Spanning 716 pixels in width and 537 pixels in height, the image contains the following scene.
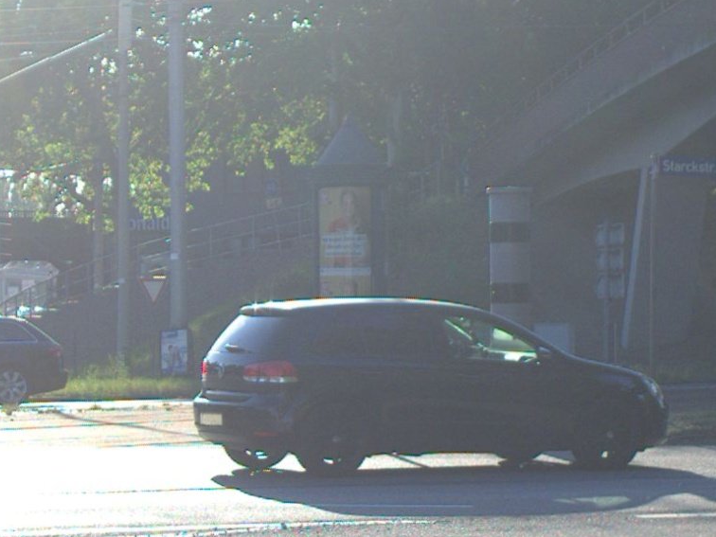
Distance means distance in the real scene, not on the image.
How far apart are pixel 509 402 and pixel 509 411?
0.08m

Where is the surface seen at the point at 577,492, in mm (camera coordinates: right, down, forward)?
(1690, 1714, 25108)

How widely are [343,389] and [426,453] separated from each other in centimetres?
102

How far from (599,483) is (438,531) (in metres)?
5.60

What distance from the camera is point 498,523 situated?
21783 millimetres

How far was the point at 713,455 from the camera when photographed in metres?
30.1

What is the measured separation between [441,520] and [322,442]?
15.0ft

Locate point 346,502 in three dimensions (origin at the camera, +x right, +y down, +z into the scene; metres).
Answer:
(-0.08, 1.69, 23.59)

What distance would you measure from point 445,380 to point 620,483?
1.78 meters

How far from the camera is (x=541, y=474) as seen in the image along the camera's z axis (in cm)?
2749

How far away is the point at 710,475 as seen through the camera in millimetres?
27395

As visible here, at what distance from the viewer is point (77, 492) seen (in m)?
24.7

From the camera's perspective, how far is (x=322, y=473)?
27168mm

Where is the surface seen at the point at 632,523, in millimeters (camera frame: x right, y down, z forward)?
(1848, 1708, 21951)

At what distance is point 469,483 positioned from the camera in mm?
25957

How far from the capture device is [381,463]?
28.6 metres

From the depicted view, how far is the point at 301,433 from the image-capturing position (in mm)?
26561
